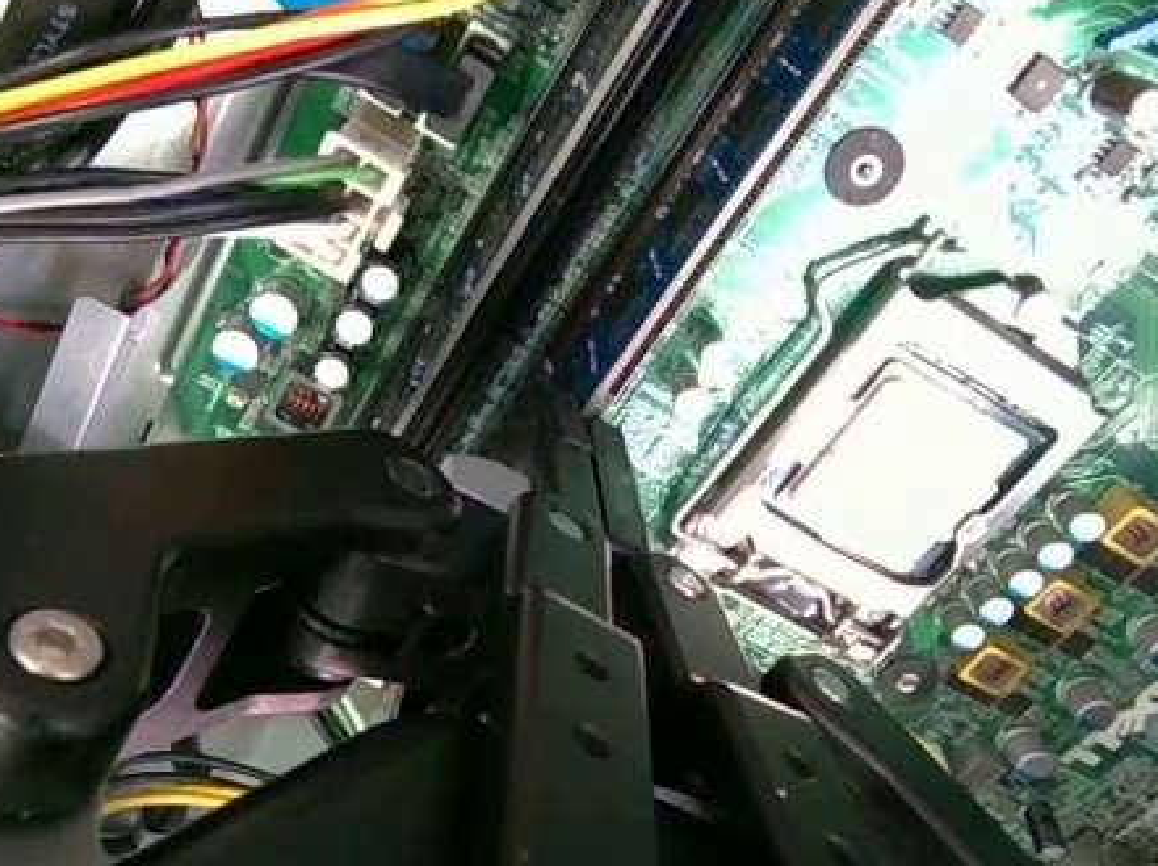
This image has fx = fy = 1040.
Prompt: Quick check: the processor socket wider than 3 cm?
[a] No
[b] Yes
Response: b

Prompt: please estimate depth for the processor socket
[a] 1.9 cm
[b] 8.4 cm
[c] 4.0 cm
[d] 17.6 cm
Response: d

